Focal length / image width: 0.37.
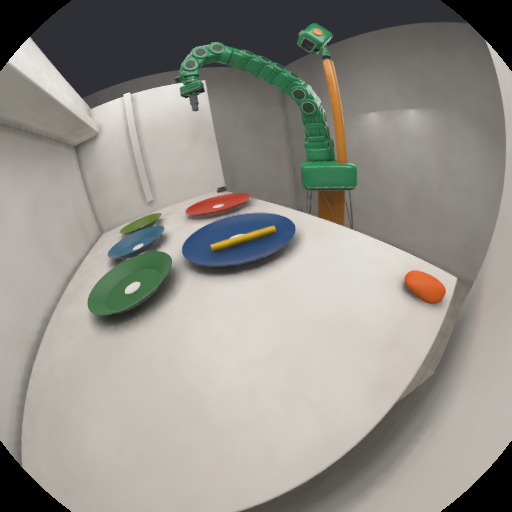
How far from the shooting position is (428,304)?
0.221 m

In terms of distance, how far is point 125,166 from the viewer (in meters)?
1.000

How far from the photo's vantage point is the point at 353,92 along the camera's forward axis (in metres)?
1.183

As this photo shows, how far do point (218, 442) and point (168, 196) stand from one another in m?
1.424

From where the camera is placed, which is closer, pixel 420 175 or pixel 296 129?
pixel 420 175

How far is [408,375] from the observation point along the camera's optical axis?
0.146 meters

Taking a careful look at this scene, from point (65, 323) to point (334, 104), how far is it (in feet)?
4.210

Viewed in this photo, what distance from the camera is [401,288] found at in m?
0.269

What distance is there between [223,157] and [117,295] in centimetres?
205.4

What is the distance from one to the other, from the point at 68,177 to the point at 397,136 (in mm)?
2430

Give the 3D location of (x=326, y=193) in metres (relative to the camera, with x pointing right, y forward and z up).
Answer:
(0.392, 0.970, 0.348)

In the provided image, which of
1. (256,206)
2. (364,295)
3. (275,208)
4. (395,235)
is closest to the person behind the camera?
(364,295)

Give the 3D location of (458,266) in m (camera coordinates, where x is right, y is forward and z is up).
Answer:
(1.756, 0.970, -0.091)

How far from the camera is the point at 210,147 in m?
1.251

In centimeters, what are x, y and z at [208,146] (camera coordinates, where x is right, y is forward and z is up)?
(-35.8, 124.1, 82.6)

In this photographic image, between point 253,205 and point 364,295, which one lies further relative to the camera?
point 253,205

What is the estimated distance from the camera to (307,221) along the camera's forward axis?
58.0 cm

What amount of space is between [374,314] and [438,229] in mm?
1656

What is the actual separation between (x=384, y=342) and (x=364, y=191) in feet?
6.356

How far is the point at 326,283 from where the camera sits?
32.5 cm

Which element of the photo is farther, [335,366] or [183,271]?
[183,271]

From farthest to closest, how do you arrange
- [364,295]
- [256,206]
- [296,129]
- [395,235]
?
1. [296,129]
2. [395,235]
3. [256,206]
4. [364,295]

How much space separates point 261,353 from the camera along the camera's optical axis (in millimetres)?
229
